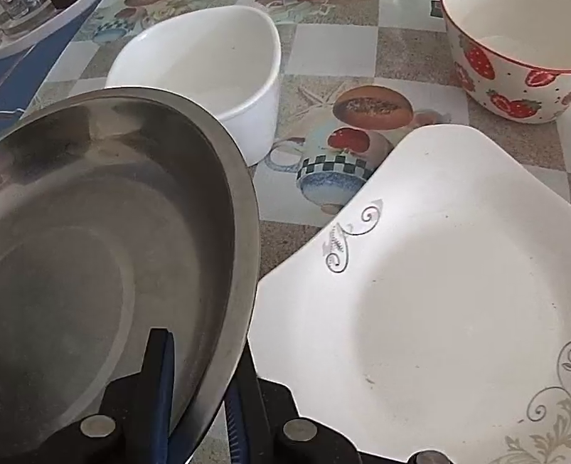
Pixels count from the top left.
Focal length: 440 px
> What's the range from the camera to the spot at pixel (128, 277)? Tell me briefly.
Close to 16.7 cm.
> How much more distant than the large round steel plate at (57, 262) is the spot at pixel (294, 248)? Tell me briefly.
The spot at pixel (294, 248) is farther by 5.9 cm.
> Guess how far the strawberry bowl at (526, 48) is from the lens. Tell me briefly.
28.1 cm.
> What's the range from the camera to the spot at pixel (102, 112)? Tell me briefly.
It's roughly 19.0 cm from the lens.
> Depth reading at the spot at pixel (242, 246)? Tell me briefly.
The camera is 12.1 cm from the spot at pixel (242, 246).
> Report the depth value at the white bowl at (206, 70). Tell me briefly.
The depth is 29.8 cm.
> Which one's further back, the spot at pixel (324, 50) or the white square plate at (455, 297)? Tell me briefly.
My answer is the spot at pixel (324, 50).
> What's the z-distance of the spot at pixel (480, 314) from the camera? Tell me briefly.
Its depth is about 19.9 cm.
